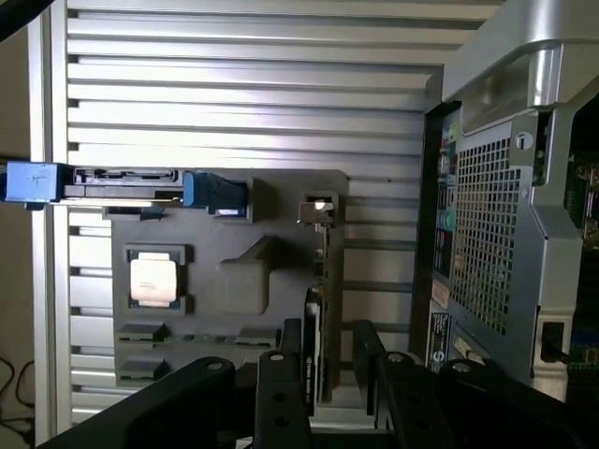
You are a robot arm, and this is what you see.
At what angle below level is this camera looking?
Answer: 86°
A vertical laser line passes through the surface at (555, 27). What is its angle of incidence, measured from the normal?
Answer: 19°
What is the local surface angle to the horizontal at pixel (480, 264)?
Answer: 88°
